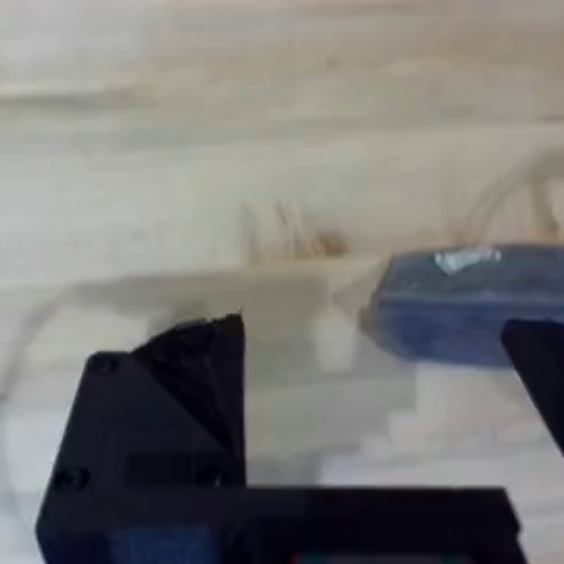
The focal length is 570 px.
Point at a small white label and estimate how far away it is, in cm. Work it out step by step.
Position in the image: (455, 260)
Edge pixels: (437, 265), (500, 253)
Apparent span = √((500 - 437)² + (265 - 253)²) = 64 px
Real span ≈ 4.2 cm
Distance from the camera = focal length · real span / apparent span = 570 · 4.2 / 64 = 37.4 cm
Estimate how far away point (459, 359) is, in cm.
38.5
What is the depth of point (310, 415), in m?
0.405
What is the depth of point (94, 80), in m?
0.408
